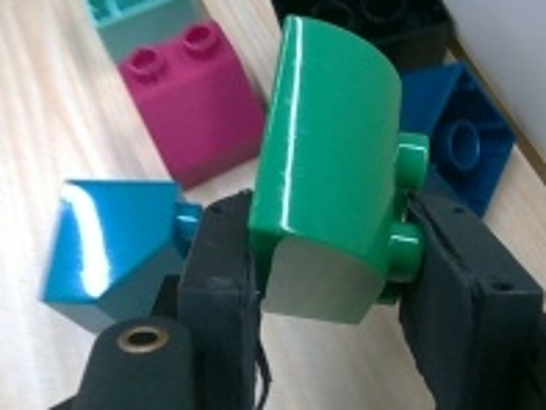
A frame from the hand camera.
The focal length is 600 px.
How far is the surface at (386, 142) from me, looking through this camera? ~9.3 centimetres.
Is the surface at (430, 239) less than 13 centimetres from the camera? Yep.
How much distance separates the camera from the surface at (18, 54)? ~21.3 centimetres.
